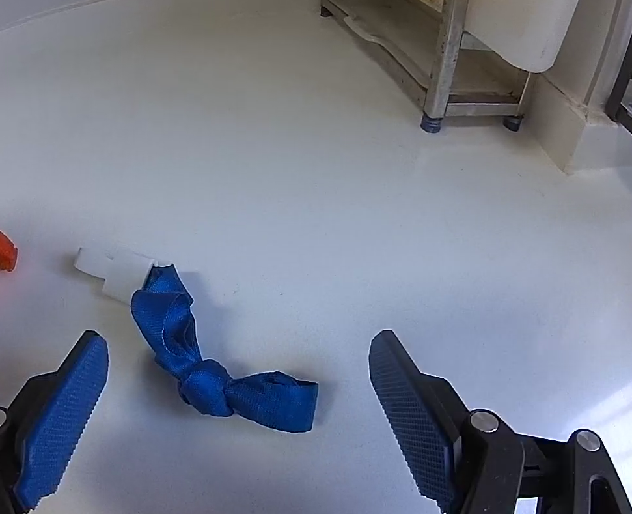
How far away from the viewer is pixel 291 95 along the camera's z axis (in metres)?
0.244

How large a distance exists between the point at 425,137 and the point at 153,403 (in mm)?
199

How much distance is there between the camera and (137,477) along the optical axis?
105 millimetres

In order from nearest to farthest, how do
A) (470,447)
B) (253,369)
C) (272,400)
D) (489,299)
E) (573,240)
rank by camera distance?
1. (470,447)
2. (272,400)
3. (253,369)
4. (489,299)
5. (573,240)

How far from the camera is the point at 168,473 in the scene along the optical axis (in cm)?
10.7

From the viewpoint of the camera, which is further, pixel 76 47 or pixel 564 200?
pixel 76 47

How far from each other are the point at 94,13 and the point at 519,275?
0.404 metres

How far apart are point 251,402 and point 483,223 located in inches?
5.47

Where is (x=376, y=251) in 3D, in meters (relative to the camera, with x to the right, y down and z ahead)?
(0.026, -0.002, 0.170)

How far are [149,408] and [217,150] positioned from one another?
138 mm

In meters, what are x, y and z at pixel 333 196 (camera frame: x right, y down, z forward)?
(0.009, -0.028, 0.188)

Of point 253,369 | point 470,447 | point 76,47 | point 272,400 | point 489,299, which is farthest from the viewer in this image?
point 76,47

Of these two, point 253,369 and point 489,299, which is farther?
point 489,299

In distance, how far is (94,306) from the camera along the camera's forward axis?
0.461 feet

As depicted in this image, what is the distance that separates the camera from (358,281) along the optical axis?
6.30 inches

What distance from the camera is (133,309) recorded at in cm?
11.3

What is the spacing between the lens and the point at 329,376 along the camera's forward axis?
13.5 centimetres

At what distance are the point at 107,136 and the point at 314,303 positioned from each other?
0.162 metres

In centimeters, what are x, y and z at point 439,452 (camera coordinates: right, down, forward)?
(2.7, 4.0, 7.4)

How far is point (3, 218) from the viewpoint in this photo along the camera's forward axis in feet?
0.535

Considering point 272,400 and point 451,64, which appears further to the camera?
point 451,64

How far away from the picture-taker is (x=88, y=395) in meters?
0.092

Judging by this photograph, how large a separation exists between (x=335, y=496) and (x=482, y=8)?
0.692 feet
